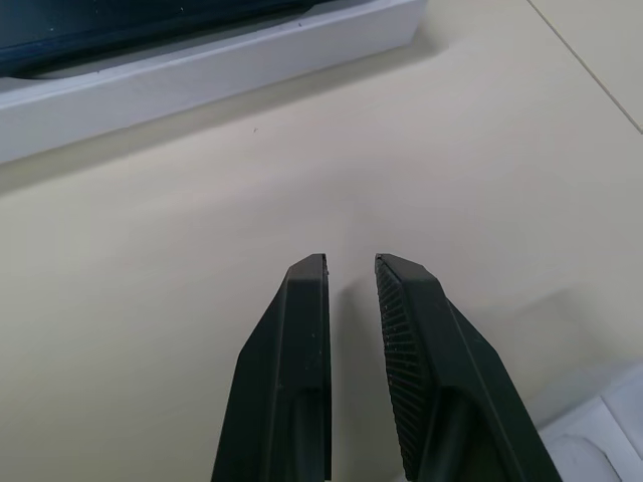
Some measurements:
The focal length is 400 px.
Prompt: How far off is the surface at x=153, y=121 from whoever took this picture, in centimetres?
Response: around 12.9 cm

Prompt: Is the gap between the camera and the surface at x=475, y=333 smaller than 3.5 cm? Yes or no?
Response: no

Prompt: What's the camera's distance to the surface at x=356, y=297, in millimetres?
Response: around 105 mm

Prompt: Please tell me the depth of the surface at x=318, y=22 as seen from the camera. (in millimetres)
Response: around 126 mm

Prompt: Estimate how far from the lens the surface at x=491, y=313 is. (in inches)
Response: around 4.4 in

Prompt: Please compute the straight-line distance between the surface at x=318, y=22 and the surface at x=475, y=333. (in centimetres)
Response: around 10.7 cm

